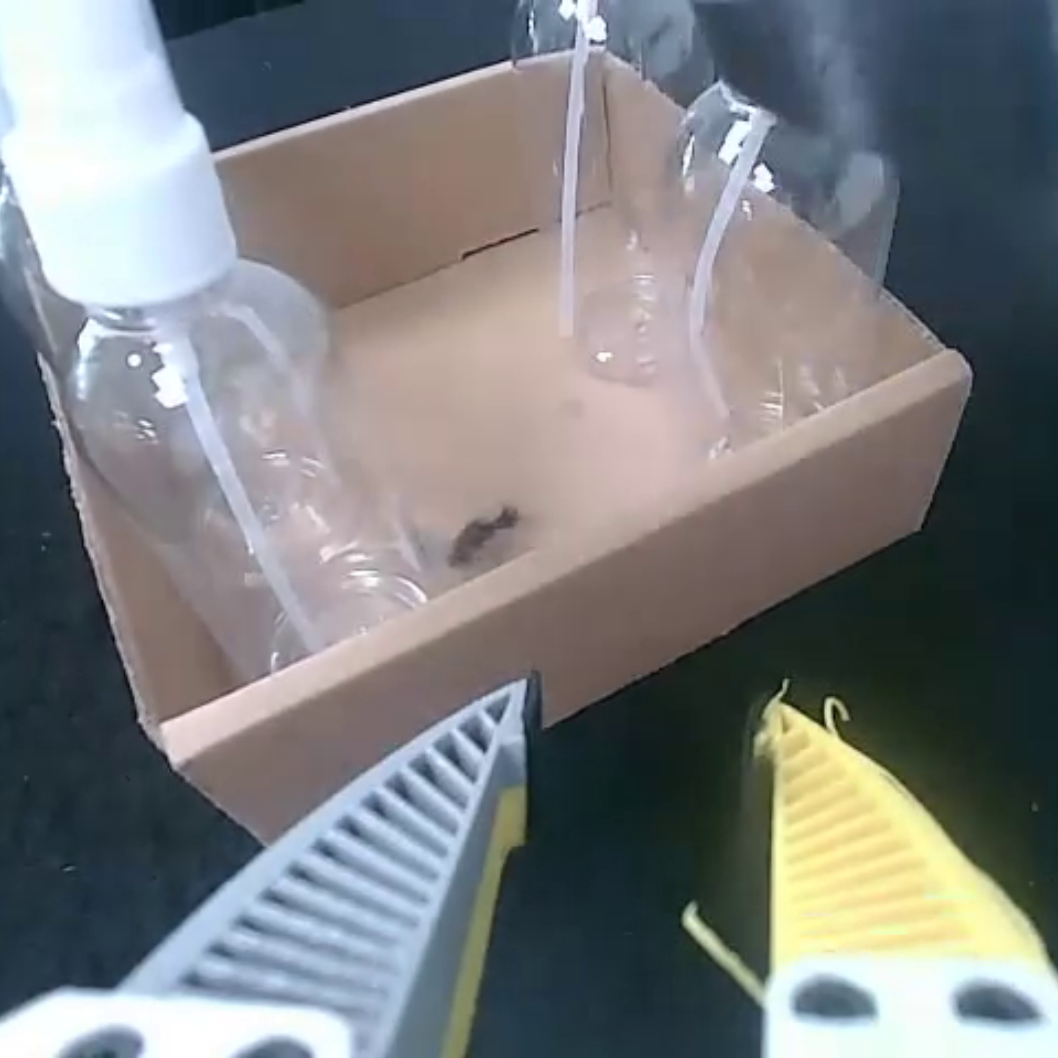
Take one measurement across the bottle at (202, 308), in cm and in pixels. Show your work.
True size: about 3.0 cm
Endpoints: (74, 358), (288, 276)
Size in the image = sqrt((288 - 74)^2 + (358 - 276)^2) = 229 px
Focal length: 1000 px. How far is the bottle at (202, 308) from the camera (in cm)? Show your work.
Distance from the camera = focal length * true size / size in the image = 1000 * 3.0 / 229 = 13.1 cm
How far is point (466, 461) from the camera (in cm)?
25.3
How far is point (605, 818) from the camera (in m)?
0.200
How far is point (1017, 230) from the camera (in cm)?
30.6
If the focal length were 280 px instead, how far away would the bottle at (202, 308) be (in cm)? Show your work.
Distance from the camera = focal length * true size / size in the image = 280 * 3.0 / 229 = 3.7 cm
